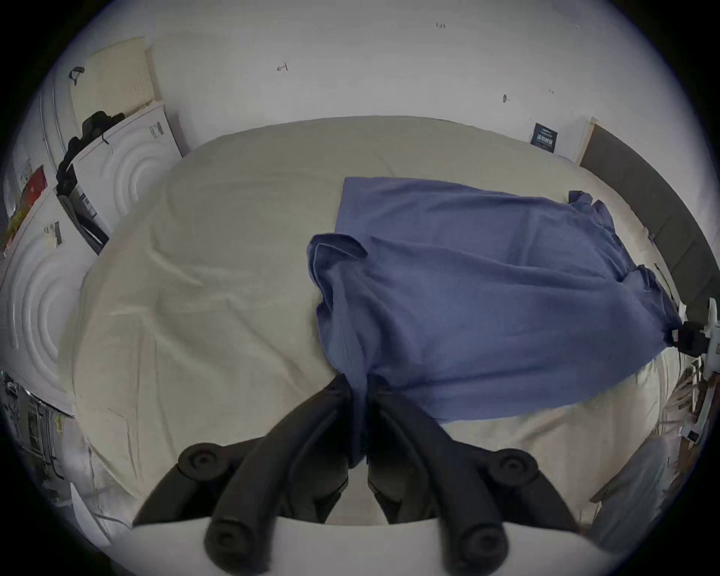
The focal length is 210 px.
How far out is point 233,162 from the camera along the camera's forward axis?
419 mm

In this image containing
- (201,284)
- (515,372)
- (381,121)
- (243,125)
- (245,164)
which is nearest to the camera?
(515,372)

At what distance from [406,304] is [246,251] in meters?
0.193

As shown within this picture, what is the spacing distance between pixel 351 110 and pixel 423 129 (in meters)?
0.407

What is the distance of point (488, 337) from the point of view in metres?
0.164

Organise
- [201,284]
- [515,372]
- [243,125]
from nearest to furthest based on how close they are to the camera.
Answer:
[515,372], [201,284], [243,125]

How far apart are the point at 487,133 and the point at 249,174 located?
34.72 inches

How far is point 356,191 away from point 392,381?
24.8 centimetres

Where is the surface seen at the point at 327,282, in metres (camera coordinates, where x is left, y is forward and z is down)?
(0.029, 0.182, -0.005)

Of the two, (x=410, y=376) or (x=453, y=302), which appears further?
(x=453, y=302)

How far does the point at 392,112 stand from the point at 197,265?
948mm

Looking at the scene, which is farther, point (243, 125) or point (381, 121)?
point (243, 125)

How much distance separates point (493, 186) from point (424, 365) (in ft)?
1.150

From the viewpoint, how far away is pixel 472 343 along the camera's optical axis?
16.2 centimetres

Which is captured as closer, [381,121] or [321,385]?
[321,385]

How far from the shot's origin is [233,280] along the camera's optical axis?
8.17 inches

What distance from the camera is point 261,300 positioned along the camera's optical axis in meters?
0.193

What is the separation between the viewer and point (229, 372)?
0.155 meters

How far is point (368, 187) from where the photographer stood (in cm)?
28.7

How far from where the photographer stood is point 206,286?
0.204 metres

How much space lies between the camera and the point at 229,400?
0.464ft

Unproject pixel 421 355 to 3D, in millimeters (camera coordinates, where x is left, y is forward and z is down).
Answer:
(-48, 158, 53)

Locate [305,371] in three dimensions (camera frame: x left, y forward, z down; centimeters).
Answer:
(4.4, 15.7, 6.6)
